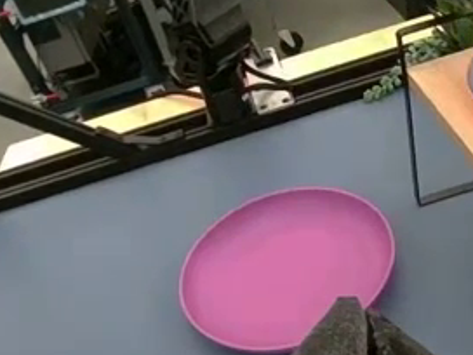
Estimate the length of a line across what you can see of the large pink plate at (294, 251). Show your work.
Physical size ≈ 19.5 cm
Edge pixels: (189, 321), (380, 212)
Size in the image = √((380 − 189)² + (321 − 212)²) = 220 px
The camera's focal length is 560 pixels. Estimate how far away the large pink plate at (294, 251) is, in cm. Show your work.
Depth = focal length × physical size ÷ size in the image = 560 × 19.5 ÷ 220 = 49.6 cm
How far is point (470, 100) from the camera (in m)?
0.399
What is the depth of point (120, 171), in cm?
72.7
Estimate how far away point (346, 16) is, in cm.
292.5
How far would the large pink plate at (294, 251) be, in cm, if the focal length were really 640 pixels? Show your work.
Depth = focal length × physical size ÷ size in the image = 640 × 19.5 ÷ 220 = 56.7 cm
